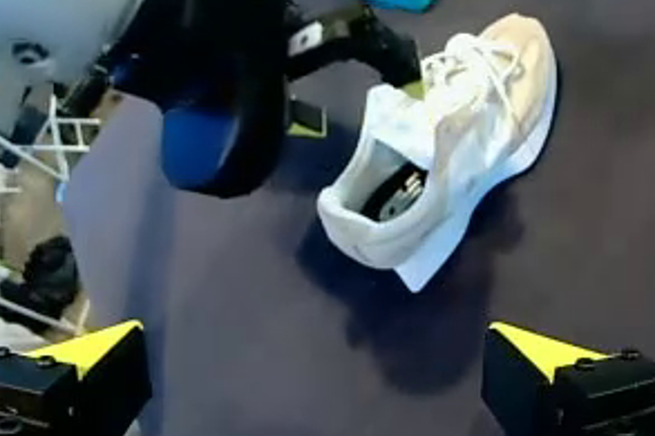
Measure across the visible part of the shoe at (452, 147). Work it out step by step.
True size ≈ 13.1 cm
Edge pixels: (384, 86), (496, 186)
Apparent size = √((496 − 384)² + (186 − 86)²) = 150 px
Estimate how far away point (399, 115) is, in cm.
38.2
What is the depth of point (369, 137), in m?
0.403
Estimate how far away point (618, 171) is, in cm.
34.6
